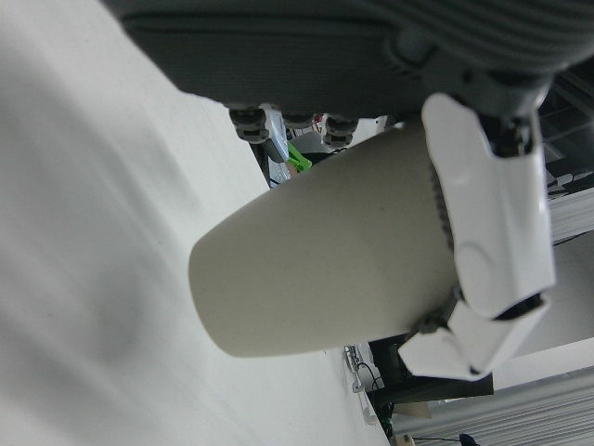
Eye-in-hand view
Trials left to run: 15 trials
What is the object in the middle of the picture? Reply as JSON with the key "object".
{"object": "beige cup"}
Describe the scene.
A robotic hand with dark grey and white parts grips a plain, pale object with a smooth, rounded surface. A blurry white surface fills the left side of the view. Behind it are some cluttered items, including something bright green and some dark equipment.
Compute the norm of the vector from the spot at (171, 147) to the cup at (325, 280). A rough figure will do.
about 0.22 m
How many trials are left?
15 trials
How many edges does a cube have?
A cube has 12 edges.
Estimate the distance that separates the spot at (134, 195) and the spot at (391, 221). A rough figure will do.
about 0.17 m
how far away is the cup at (325, 280) from the camera in this shot
A rough figure will do.
about 0.13 m
